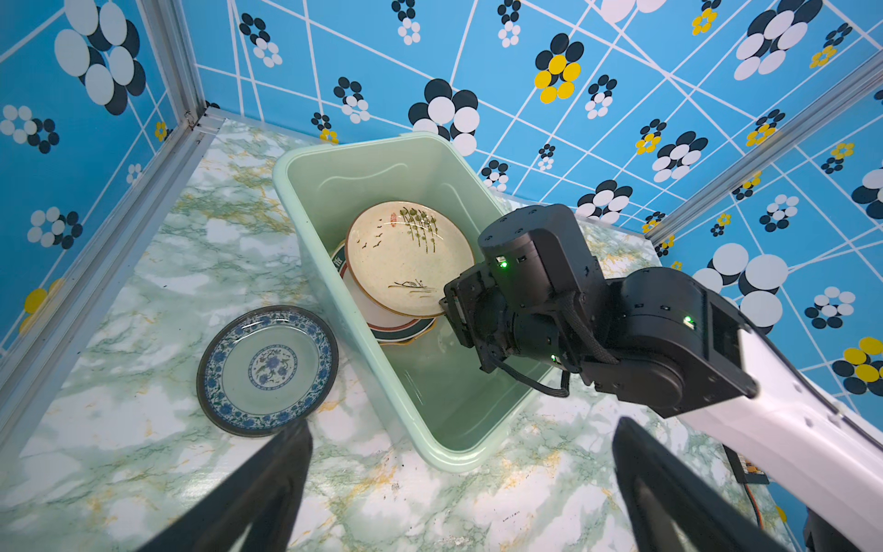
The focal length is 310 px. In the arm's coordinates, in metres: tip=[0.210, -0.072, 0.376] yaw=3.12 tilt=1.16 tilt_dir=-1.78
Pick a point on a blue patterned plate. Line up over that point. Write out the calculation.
Blue patterned plate: at (268, 365)
Spot straight below the gripper: (332, 491)
Error right in the picture ≈ -0.109 m
Error up in the picture ≈ 0.124 m
Picture right, in the arm's axes = (cos(yaw), sin(yaw)) = (cos(3.12), sin(3.12)) = (-1.000, 0.022)
Picture up, in the arm's axes = (-sin(yaw), cos(yaw)) = (-0.022, -1.000)
Move = error right × picture right + error up × picture up = -0.109 × (-1.000, 0.022) + 0.124 × (-0.022, -1.000) = (0.106, -0.126) m
Target = tip + move = (0.210, -0.072) + (0.106, -0.126) = (0.316, -0.198) m
Distance to move = √(0.106² + (-0.126)²) = 0.165 m
Lined up before the move (within 0.02 m)? 0.165 ≥ 0.02, so no
